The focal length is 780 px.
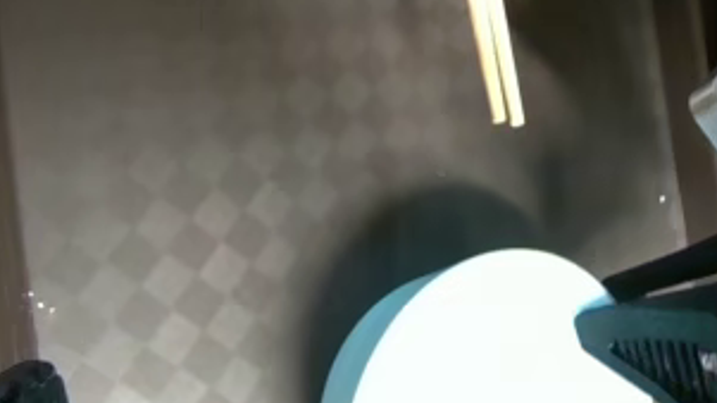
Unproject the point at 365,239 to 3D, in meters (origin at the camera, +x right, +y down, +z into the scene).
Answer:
(0.003, 0.013, 0.277)

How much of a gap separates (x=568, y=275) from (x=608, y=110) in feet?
0.333

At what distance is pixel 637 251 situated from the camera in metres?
0.336

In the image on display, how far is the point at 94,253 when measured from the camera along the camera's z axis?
237mm

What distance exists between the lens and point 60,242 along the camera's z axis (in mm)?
233

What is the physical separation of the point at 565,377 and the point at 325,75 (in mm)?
147

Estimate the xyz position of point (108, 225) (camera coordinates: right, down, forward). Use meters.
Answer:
(-0.074, 0.006, 0.239)

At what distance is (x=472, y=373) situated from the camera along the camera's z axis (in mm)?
297

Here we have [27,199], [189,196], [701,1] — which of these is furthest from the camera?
[701,1]

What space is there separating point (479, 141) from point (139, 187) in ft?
0.422

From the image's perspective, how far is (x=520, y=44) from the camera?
1.018 ft

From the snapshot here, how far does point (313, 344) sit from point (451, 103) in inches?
4.03

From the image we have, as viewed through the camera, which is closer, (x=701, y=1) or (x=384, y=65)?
(x=384, y=65)

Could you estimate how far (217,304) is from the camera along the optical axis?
25.4cm

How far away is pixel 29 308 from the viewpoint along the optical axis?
230 millimetres

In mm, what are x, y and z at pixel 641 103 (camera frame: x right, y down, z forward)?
(129, -44, 341)

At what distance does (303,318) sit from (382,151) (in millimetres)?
64

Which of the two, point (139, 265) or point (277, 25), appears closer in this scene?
point (139, 265)

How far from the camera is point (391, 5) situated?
0.284 meters

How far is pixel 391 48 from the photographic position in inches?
11.17

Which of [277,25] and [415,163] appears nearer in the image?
[277,25]

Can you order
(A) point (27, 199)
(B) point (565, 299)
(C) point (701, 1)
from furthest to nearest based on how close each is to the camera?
(C) point (701, 1)
(B) point (565, 299)
(A) point (27, 199)

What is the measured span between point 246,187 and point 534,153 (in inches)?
4.80
